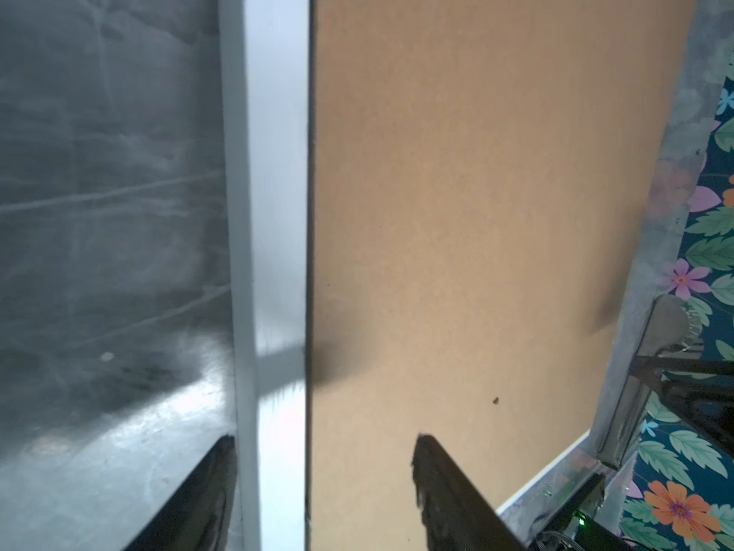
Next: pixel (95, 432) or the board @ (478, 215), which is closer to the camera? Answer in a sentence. That's pixel (95, 432).
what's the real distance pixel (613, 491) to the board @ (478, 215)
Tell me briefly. roughly 67.0 cm
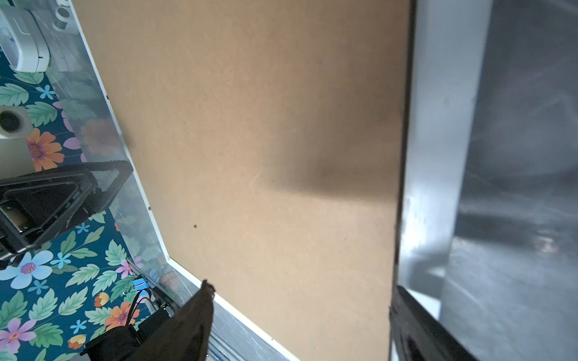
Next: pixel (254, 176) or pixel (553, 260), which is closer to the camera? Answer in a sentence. That's pixel (553, 260).
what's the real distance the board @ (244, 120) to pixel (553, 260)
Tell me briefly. roughly 16.0 cm
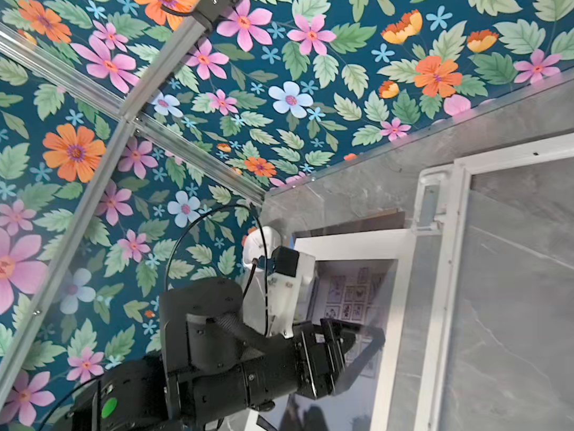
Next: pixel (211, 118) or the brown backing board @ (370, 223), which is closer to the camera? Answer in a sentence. That's the brown backing board @ (370, 223).
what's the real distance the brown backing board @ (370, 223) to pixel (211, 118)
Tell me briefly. roughly 42.6 cm
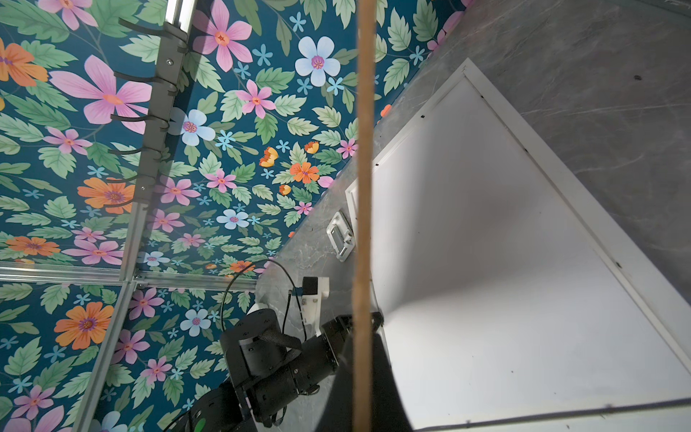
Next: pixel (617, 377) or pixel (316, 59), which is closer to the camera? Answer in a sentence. That's pixel (617, 377).
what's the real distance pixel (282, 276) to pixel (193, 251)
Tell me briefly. roughly 31.0 cm
